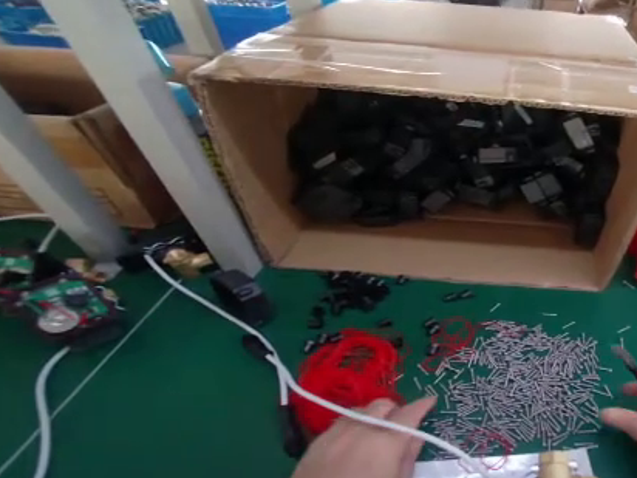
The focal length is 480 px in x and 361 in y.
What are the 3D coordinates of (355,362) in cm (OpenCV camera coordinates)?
(3.2, 14.6, 44.6)

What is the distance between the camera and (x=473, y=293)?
49.5 cm

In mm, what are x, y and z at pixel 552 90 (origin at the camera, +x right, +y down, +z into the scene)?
(168, -151, 330)

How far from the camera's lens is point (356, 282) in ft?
1.779

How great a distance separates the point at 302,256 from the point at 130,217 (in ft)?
0.746

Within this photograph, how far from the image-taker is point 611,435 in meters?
0.328

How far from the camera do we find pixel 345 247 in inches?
23.56

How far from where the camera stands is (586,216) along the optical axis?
50.3 centimetres

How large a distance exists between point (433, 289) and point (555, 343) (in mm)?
151

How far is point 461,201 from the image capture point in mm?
616

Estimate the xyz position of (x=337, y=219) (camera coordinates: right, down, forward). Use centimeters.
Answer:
(2.5, -3.2, 64.8)

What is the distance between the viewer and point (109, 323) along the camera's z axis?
21.70 inches

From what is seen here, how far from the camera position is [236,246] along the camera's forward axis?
561 millimetres

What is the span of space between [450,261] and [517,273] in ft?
0.264

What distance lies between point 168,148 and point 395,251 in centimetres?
25.8

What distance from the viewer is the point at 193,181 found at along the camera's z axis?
1.623 feet
